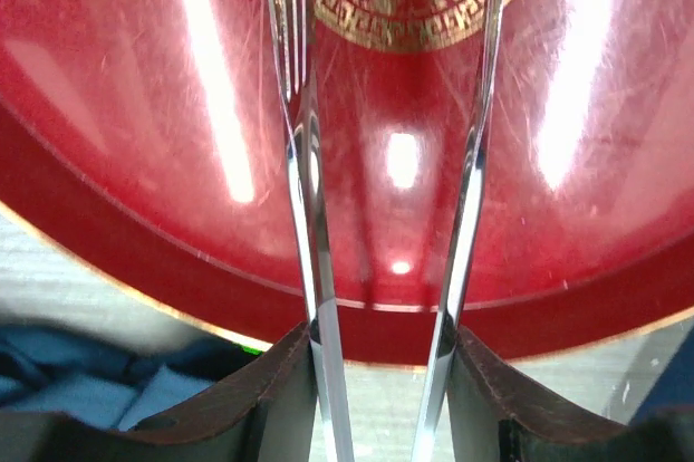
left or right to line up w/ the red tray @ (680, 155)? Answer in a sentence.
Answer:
For alignment with the red tray @ (680, 155), the direction of travel is right.
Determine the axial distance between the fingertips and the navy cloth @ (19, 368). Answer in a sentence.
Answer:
Moving straight along its axis, the tool tip reaches the level of the navy cloth @ (19, 368) after 3.1 centimetres.
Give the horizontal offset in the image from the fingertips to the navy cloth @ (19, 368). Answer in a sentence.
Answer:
The lateral move that lines the hand up with the navy cloth @ (19, 368) is 17.5 centimetres to the left.
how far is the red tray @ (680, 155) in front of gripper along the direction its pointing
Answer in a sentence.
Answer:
The forward distance from the fingertips along the tool axis to the red tray @ (680, 155) is 4.6 centimetres.
